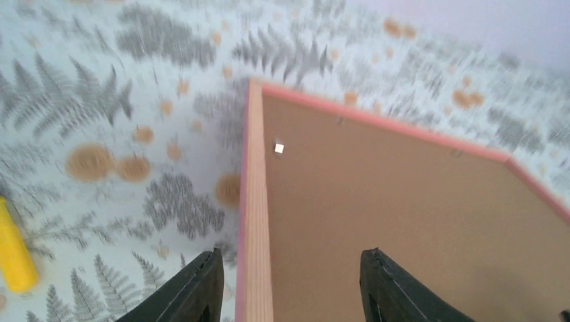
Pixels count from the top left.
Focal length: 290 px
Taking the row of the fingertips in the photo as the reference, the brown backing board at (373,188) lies above it.
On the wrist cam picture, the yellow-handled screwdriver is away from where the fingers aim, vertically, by 10 cm down.
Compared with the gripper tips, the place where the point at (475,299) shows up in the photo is lower.
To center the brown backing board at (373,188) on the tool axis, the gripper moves 9 cm right and 8 cm down.
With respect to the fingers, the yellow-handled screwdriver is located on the left.
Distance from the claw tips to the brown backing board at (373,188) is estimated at 23 cm.
